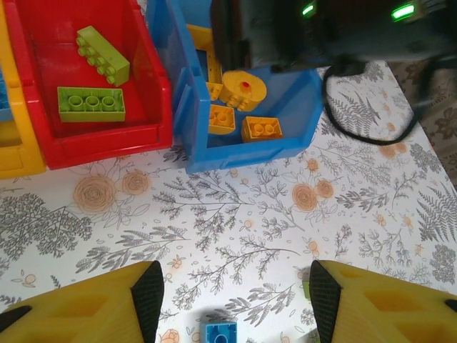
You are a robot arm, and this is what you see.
To have my jaws aim straight at the green brick at (103,57), which way in my camera view: up or down? Reply in plain English.
Shift up, then it points at the green brick at (103,57).
Move the jaws to point at the blue brick at (213,332): how far each way? Report lengths in inches. Round it. Reply in plain English.
1 in to the left and 7 in down, then it's aligned.
The red container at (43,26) right of the gripper?
No.
